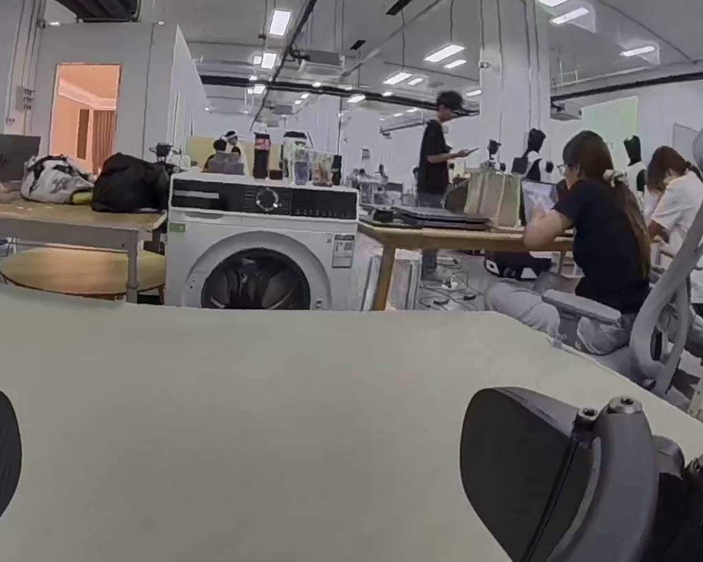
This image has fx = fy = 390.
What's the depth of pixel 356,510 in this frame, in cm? 36.8
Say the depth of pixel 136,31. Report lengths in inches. 174.7
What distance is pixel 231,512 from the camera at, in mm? 332
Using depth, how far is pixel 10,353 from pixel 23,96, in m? 6.062
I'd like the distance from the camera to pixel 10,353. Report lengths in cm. 44.7
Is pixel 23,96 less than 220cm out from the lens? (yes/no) no
